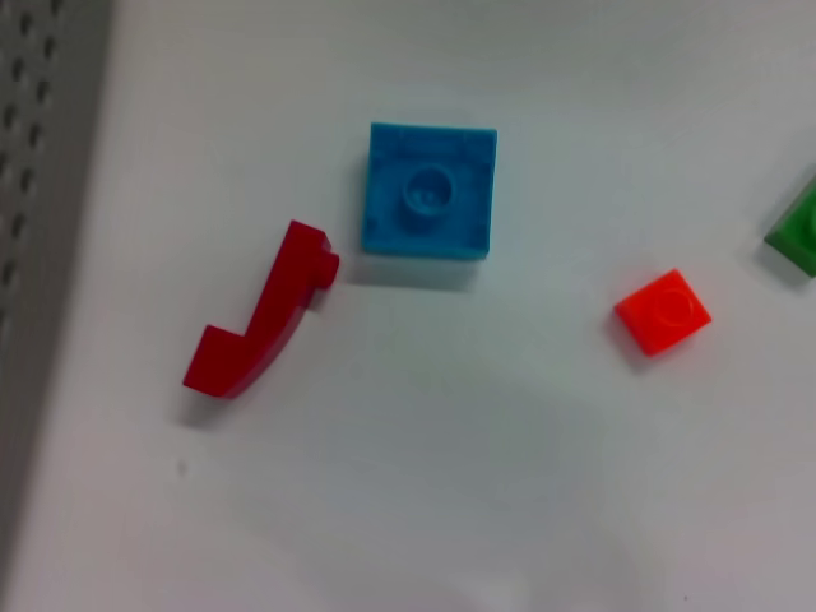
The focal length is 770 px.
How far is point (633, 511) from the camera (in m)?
0.189
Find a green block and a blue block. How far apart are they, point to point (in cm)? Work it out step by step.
Green block: pixel (792, 236), depth: about 19.1 cm
Blue block: pixel (429, 198), depth: about 19.3 cm
Offset across the image: about 8.9 cm
Depth offset = 19.3 - 19.1 = 0.2 cm
Distance = sqrt(offset across the image^2 + depth offset^2) = sqrt(8.9^2 + 0.2^2) = 8.9 cm
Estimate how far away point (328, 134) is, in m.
0.206
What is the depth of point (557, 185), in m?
0.201
